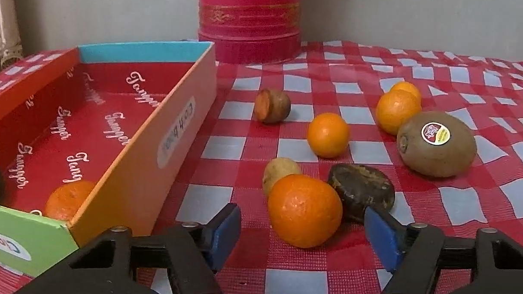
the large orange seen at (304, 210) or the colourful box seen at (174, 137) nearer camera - The large orange
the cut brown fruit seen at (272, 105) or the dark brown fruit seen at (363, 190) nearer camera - The dark brown fruit
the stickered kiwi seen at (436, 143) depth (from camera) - 7.6 in
